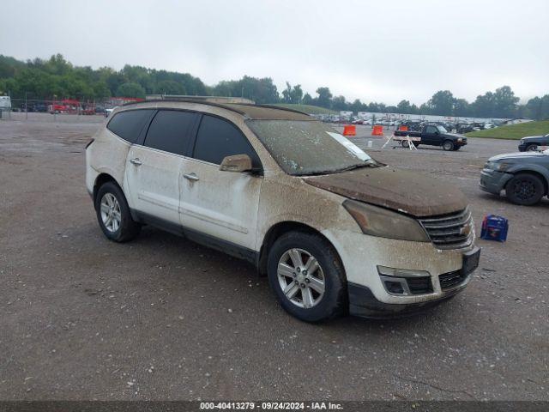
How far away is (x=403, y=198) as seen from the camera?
3.39 meters

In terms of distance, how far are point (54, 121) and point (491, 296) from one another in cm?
4250

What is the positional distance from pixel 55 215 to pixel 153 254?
263 centimetres

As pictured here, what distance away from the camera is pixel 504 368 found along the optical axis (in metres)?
3.16

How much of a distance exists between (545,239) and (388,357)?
15.2ft

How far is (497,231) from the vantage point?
20.3 feet

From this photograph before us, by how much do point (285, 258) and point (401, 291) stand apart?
3.29 feet

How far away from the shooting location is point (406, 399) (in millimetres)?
2801

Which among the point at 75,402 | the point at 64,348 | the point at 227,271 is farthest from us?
the point at 227,271

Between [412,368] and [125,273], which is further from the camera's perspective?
[125,273]

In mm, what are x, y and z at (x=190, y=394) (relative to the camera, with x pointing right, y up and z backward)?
(-536, -1194, -2768)

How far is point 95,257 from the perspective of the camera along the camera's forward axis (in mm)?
5078

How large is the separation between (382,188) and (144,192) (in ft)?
8.90

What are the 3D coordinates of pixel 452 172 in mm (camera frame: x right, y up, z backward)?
(5809, 1106, -14242)

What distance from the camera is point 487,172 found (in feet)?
30.6

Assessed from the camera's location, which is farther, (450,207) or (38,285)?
(38,285)

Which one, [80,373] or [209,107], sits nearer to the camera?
[80,373]

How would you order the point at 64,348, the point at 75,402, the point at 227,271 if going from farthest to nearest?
the point at 227,271 > the point at 64,348 > the point at 75,402

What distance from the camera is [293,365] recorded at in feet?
10.2

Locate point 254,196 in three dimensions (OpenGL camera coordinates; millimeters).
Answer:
(-179, 80, -3865)

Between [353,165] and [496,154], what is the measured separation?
72.3 feet

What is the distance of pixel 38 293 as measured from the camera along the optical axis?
4066mm

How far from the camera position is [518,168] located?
8898 mm
